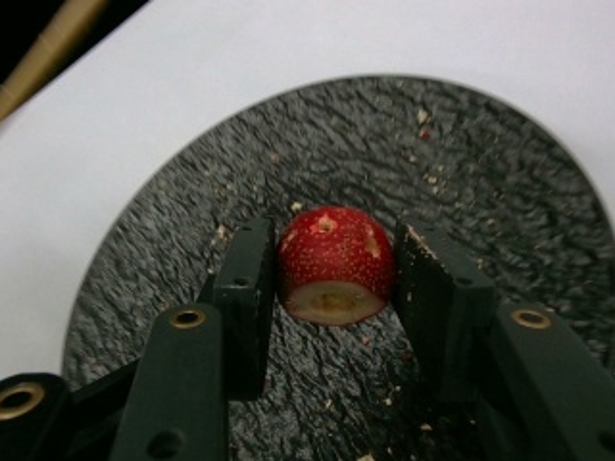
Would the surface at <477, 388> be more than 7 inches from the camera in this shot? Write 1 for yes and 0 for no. 0
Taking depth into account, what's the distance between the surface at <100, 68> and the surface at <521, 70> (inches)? 15.3
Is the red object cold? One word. Unknown
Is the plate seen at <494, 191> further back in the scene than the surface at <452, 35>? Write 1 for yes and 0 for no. 0
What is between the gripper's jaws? A small red, cut-open fruit-like object
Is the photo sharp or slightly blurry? Slightly blurry
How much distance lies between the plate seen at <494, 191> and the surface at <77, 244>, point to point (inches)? 9.2
